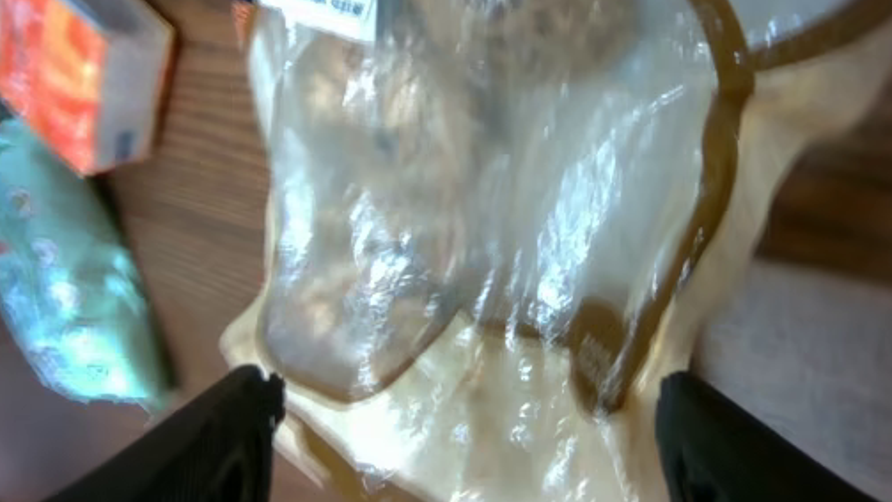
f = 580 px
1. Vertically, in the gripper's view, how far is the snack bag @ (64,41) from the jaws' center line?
4.2 cm up
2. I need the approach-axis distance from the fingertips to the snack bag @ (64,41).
9.0 cm
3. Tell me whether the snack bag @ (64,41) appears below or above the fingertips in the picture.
above
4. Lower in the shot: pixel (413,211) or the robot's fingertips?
the robot's fingertips
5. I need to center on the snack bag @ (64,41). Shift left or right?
left
